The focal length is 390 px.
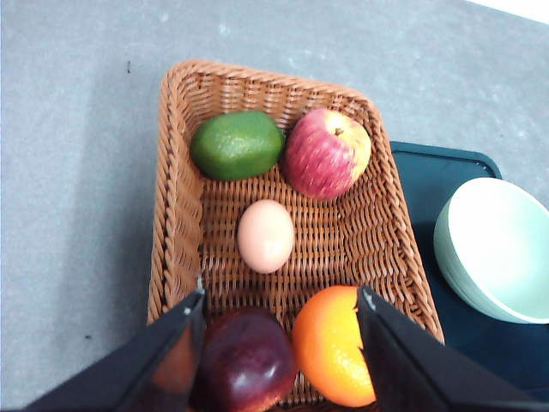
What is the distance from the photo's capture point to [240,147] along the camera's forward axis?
0.303 m

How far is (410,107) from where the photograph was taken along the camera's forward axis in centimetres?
49.3

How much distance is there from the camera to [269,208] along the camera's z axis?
0.305 m

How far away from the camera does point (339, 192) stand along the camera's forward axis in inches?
13.17

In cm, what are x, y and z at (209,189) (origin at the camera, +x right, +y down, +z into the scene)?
(-6.5, -1.4, 33.5)

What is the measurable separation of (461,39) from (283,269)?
50.6 cm

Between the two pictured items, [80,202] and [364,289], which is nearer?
[364,289]

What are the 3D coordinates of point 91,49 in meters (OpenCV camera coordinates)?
(-0.188, -0.151, 0.378)

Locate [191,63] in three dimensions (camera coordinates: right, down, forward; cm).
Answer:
(-7.8, -11.8, 32.3)

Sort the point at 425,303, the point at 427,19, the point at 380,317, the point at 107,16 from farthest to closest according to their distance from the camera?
the point at 427,19, the point at 107,16, the point at 425,303, the point at 380,317

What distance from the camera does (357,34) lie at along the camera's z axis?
530 mm

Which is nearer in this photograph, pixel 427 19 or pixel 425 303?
pixel 425 303

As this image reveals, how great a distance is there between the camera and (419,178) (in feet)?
1.432

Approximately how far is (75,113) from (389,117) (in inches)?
13.25

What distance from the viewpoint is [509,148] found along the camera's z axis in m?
0.520

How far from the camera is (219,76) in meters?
0.332

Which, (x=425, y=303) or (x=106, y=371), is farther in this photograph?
(x=425, y=303)

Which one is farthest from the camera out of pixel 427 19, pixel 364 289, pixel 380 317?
pixel 427 19

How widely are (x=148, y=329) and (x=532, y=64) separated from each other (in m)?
0.755

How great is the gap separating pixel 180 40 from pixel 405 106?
0.910ft

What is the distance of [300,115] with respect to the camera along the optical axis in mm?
372

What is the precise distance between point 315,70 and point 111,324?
349 mm

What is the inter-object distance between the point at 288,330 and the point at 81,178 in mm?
205
